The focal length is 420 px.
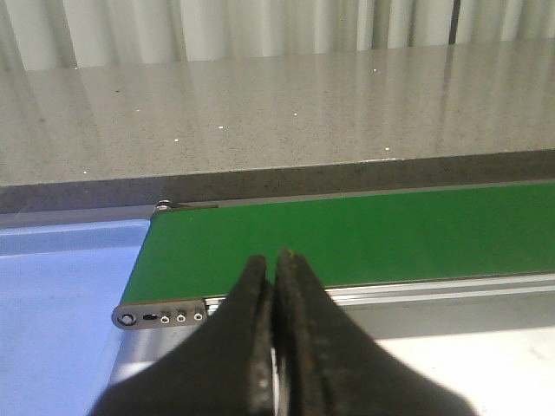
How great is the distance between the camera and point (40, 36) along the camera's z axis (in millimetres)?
1051

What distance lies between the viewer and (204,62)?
107.2cm

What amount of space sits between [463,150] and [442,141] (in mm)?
34

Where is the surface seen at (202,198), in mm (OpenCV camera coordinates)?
(-98, 13, 547)

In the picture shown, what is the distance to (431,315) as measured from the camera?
16.81 inches

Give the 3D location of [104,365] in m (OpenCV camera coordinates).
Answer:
(-0.153, 0.156, 0.379)

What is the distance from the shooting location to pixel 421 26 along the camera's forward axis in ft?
3.580

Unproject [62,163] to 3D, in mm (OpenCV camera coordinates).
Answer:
(-290, -34, 577)

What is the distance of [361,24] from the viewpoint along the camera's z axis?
1069mm

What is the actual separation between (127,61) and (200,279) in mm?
858

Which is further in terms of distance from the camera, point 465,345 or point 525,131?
point 525,131

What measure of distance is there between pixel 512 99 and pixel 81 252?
693 millimetres

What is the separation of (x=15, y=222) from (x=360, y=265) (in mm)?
444

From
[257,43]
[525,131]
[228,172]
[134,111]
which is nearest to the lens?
[228,172]

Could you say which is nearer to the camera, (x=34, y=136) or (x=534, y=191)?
(x=534, y=191)

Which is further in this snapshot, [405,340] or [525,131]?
[525,131]

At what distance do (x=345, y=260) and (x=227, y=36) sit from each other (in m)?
0.827

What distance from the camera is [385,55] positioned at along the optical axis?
1.039m

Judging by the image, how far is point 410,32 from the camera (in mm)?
1097

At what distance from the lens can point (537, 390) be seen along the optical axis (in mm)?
352

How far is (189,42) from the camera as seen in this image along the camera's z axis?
1048mm

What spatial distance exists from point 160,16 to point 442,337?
37.42 inches

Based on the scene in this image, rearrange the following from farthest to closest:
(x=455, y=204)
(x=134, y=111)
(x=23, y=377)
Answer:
(x=134, y=111), (x=455, y=204), (x=23, y=377)
